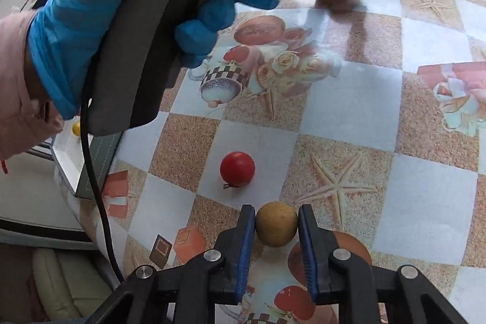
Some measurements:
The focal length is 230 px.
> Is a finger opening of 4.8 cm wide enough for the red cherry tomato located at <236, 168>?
Yep
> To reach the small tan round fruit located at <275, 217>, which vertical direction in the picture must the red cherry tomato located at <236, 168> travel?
down
